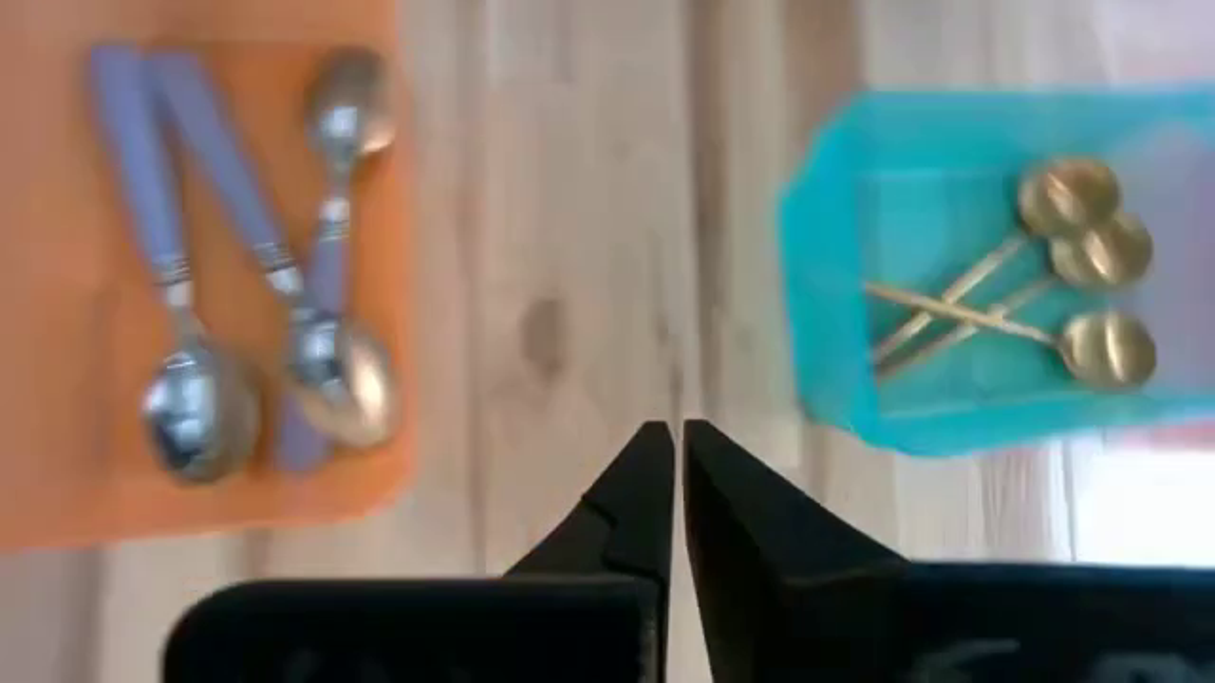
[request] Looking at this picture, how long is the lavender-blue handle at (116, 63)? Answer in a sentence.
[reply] Based on the photo, the length of the lavender-blue handle at (116, 63) is estimated at 8.1 cm.
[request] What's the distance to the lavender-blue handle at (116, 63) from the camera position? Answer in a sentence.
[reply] The camera depth at the lavender-blue handle at (116, 63) is 21.8 cm.
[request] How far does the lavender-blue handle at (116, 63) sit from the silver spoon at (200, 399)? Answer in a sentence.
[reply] The lavender-blue handle at (116, 63) lies at a distance from the silver spoon at (200, 399) of about 12.4 cm.
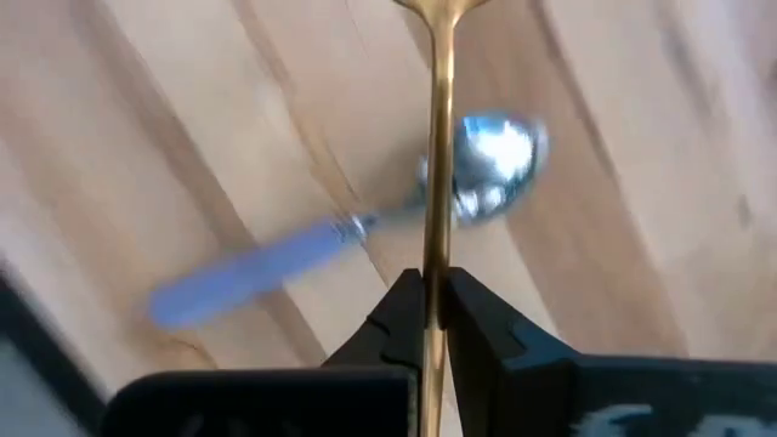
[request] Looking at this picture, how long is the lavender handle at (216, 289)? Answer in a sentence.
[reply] Based on the photo, the length of the lavender handle at (216, 289) is estimated at 8.7 cm.
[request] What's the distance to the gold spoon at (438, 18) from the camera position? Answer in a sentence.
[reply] The camera depth at the gold spoon at (438, 18) is 12.7 cm.
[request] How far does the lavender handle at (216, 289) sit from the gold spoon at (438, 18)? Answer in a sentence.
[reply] The lavender handle at (216, 289) lies at a distance from the gold spoon at (438, 18) of about 12.6 cm.
